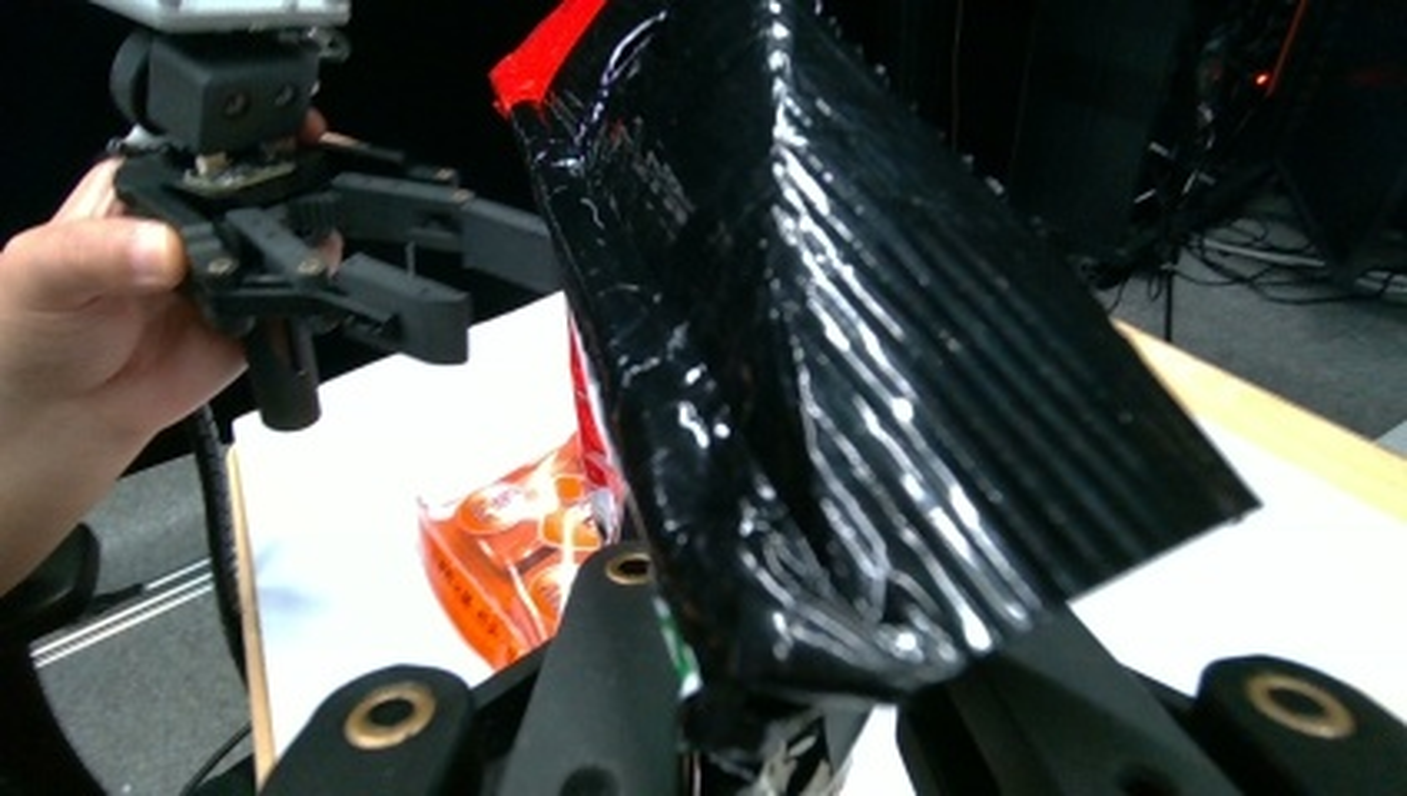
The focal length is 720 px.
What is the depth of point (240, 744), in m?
1.051
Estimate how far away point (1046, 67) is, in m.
1.421
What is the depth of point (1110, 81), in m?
1.400
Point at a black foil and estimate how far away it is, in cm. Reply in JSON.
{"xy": [910, 449], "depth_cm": 5.3}
